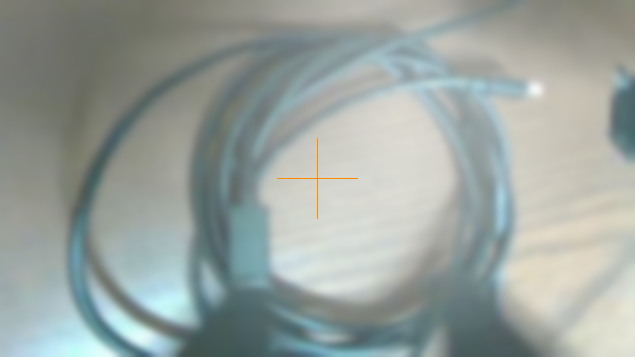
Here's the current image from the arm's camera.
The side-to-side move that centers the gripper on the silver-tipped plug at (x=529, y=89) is 8.7 cm right.
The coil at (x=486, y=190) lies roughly 17.0 cm from the fingertips.
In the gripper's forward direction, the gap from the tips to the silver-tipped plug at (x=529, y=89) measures 17.6 cm.
